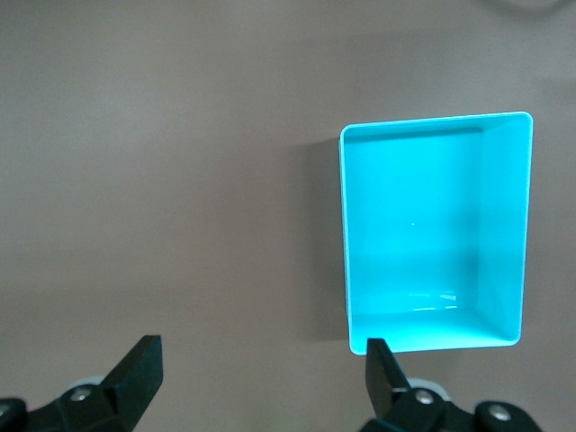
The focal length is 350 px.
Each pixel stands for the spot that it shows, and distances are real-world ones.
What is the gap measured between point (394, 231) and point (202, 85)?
37.8cm

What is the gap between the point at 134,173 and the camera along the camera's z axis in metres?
0.552

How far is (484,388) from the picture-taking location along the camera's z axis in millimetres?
613

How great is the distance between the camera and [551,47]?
506 millimetres

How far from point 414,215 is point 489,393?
14.08 inches

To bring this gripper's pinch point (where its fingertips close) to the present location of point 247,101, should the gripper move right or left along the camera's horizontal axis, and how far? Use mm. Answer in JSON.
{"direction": "left", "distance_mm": 55}

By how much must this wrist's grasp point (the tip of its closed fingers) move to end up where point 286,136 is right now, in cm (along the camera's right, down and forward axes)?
(0.6, -18.5, 37.4)

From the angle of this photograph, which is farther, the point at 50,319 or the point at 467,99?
the point at 50,319

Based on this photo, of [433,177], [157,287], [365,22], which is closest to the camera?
[365,22]

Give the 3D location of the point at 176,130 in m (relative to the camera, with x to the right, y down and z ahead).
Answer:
(-0.176, -0.136, 0.539)

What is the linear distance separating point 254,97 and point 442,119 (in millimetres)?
269

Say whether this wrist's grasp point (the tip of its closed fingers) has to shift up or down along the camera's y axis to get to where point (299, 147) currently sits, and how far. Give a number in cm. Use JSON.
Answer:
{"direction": "up", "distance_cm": 16.9}

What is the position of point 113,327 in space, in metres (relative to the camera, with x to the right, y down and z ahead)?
(-0.308, 0.192, 0.604)

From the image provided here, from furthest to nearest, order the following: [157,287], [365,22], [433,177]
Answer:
[157,287], [433,177], [365,22]

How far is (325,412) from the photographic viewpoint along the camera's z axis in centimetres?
62.8

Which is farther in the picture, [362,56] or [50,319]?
[50,319]

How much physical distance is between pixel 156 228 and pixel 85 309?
0.651ft

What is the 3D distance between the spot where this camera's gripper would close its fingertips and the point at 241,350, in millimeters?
483

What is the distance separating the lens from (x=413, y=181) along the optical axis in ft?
1.798

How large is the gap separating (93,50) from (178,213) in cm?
27.4

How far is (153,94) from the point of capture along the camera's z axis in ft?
1.736

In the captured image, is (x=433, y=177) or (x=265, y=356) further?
(x=265, y=356)

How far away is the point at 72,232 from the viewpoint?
57.2cm

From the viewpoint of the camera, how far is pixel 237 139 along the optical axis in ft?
1.770

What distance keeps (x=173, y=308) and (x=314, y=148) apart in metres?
0.359

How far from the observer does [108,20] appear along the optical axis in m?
0.510

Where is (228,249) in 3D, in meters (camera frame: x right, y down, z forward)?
(-0.102, 0.053, 0.574)
